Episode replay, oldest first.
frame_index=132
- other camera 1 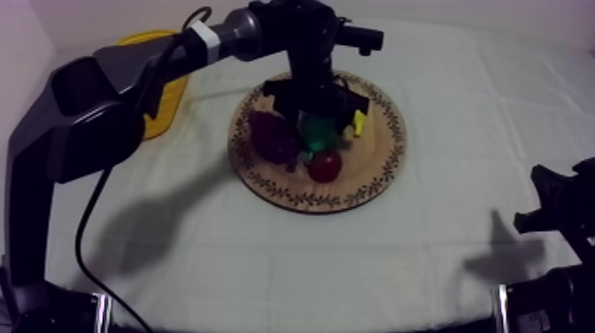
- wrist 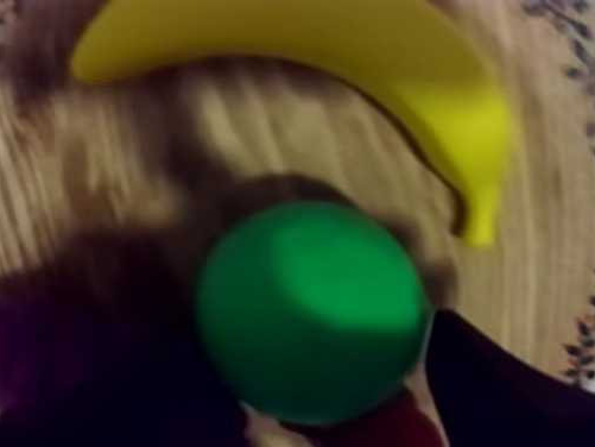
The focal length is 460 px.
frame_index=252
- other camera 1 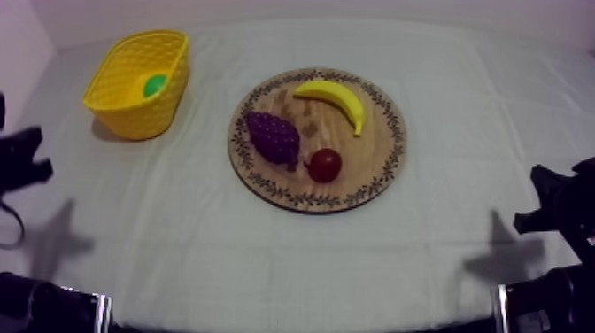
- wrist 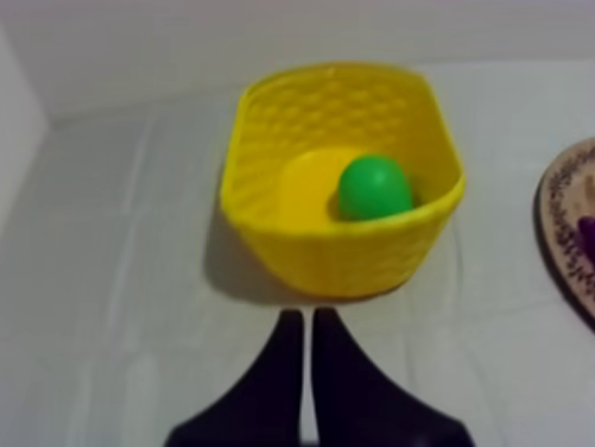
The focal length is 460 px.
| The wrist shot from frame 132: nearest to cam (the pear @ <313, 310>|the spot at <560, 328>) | The pear @ <313, 310>. |
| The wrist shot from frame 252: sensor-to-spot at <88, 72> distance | 62.4 centimeters. |
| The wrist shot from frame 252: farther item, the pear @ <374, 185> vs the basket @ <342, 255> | The pear. |
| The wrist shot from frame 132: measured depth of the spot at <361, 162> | 16.3 centimeters. |
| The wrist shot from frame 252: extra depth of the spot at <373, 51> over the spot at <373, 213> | 22.0 centimeters. |
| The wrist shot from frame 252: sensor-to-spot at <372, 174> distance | 41.5 centimeters. |
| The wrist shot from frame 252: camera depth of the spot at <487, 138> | 53.1 centimeters. |
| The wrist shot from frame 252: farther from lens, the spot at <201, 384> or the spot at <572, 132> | The spot at <572, 132>. |
